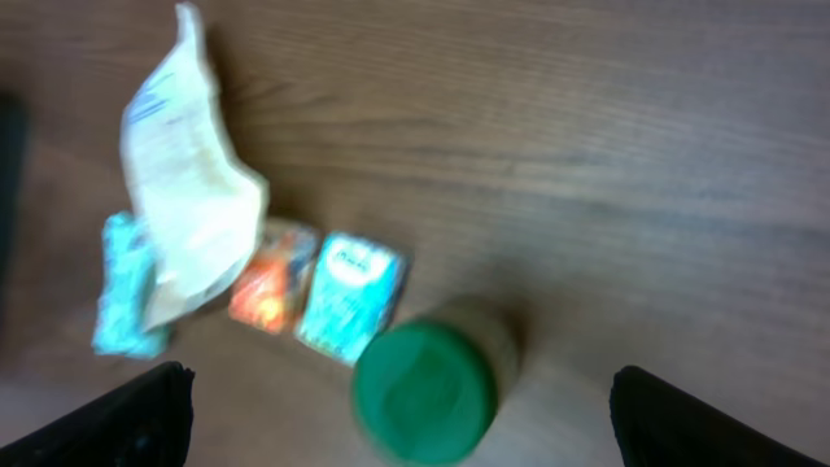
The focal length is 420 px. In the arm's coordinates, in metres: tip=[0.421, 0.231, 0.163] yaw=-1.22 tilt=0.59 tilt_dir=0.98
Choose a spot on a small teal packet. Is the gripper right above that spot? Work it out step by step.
Small teal packet: pixel (119, 339)
Spot straight below the gripper: (516, 299)
Gap right in the picture ≈ -0.329 m
Gap up in the picture ≈ -0.048 m
Picture right, in the arm's axes = (cos(yaw), sin(yaw)) = (cos(-1.22), sin(-1.22)) = (0.344, -0.939)
Picture up, in the arm's axes = (-sin(yaw), cos(yaw)) = (0.939, 0.344)
Move = gap right × picture right + gap up × picture up = -0.329 × (0.344, -0.939) + (-0.048) × (0.939, 0.344) = (-0.158, 0.292) m
New position = tip + move = (0.421, 0.231) + (-0.158, 0.292) = (0.263, 0.523) m
Length of the move = √((-0.158)² + 0.292²) = 0.332 m
Lined up (within 0.02 m)? 0.332 ≥ 0.02, so no
